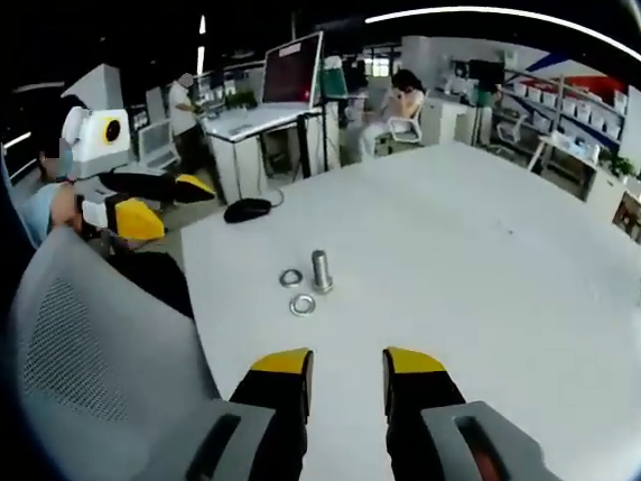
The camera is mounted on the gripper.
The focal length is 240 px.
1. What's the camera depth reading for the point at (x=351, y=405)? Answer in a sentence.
The camera is 20.4 cm from the point at (x=351, y=405).
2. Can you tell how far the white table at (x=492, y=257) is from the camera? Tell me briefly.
Roughly 34.3 cm from the viewpoint.
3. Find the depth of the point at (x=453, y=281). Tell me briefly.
Looks like 31.6 cm.
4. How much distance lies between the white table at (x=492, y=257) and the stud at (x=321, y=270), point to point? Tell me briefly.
Around 30.7 cm.
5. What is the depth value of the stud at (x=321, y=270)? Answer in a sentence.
It's roughly 30.6 cm from the lens.
